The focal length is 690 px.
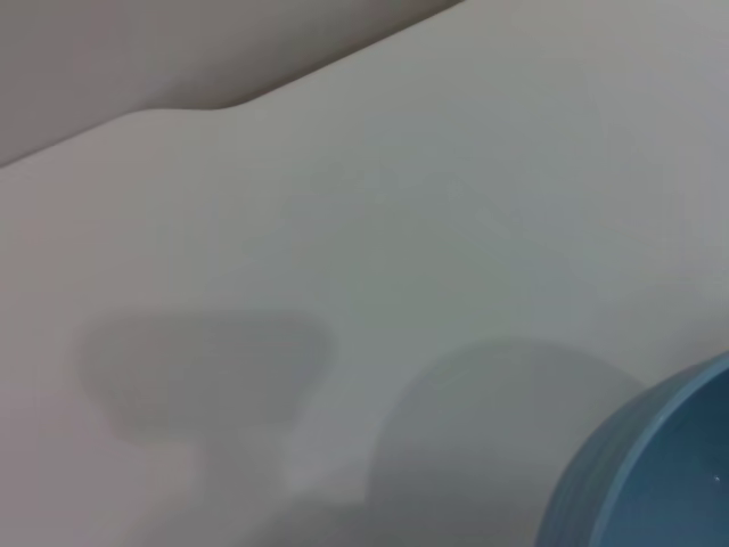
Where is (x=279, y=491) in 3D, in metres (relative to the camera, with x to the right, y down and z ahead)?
(-0.031, 0.086, 0.278)

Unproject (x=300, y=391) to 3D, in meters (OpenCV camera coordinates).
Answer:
(-0.024, 0.049, 0.297)

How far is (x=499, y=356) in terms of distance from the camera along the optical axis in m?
0.312

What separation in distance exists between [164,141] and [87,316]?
98 mm

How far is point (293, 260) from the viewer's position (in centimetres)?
32.5

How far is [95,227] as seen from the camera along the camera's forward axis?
32.4 cm

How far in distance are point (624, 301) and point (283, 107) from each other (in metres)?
0.197

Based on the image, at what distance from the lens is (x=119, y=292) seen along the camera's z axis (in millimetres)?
310

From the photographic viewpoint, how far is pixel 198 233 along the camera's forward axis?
1.073 feet

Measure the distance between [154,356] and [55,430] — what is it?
47mm

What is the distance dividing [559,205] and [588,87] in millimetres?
84

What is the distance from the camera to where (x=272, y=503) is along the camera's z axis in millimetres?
276

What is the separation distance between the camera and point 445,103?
0.376 m

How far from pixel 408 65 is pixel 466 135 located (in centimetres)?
5.5

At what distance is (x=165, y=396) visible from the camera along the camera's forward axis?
291 millimetres

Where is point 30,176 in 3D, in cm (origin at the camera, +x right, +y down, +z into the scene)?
(-15.5, -4.8, 33.4)

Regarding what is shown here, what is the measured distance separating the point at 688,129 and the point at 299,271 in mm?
230

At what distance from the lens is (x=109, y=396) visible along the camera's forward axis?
0.949ft

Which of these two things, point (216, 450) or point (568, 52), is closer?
point (216, 450)
